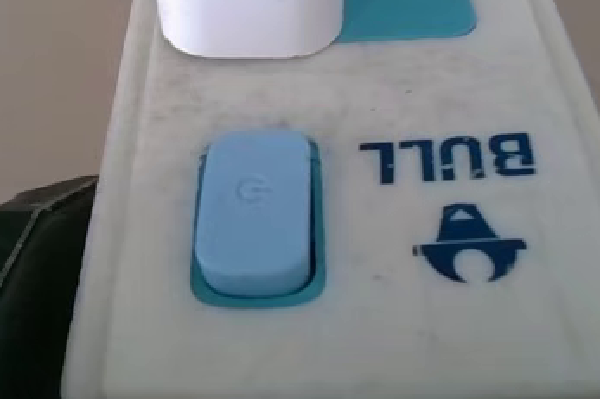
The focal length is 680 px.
To push the power strip toward the switch, which side of the power strip does my hand go on, left or right, from the camera's view?
Right.
If the power strip rolls and bumps the switch, does the switch get pushed left or right as the camera sees it?
Left.
